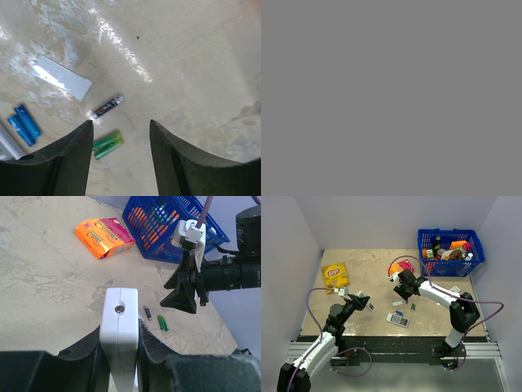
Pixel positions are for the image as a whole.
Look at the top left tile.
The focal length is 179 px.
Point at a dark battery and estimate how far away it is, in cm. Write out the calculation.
Location: (108, 107)
Edges: (94, 116), (123, 96)
Span in the image = √((123 - 94)² + (116 - 96)²) = 35 px
Actual span ≈ 4.5 cm
Distance from the camera = focal length × actual span / span in the image = 179 × 4.5 / 35 = 23.0 cm
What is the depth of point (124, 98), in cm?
22.4
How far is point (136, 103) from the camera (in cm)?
23.0
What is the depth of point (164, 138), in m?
0.099
